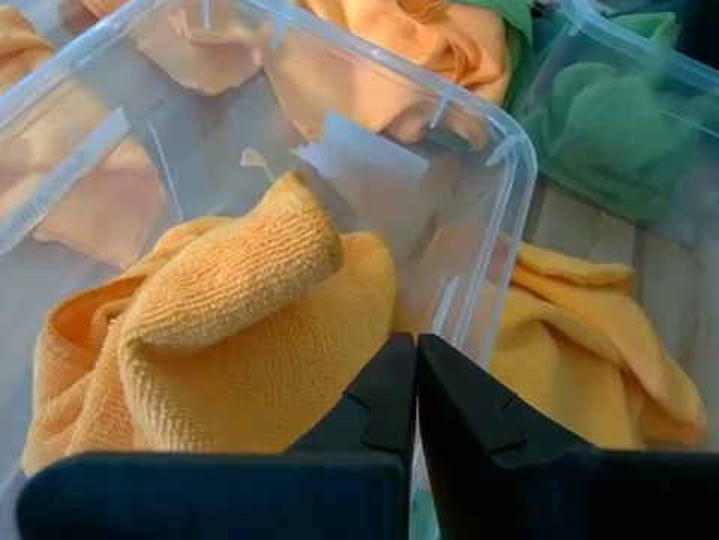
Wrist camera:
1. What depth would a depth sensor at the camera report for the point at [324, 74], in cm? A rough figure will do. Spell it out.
twenty-four centimetres
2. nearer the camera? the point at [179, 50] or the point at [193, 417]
the point at [193, 417]
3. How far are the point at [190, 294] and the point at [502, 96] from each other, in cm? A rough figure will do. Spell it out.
thirty-three centimetres
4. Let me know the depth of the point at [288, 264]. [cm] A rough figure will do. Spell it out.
fifteen centimetres
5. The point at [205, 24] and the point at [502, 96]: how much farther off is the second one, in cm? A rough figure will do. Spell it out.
sixteen centimetres
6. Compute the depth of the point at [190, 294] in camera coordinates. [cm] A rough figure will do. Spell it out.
fourteen centimetres
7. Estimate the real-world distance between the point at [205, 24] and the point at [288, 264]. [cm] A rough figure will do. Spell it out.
fifteen centimetres
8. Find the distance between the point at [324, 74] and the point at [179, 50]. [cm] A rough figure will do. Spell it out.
seven centimetres
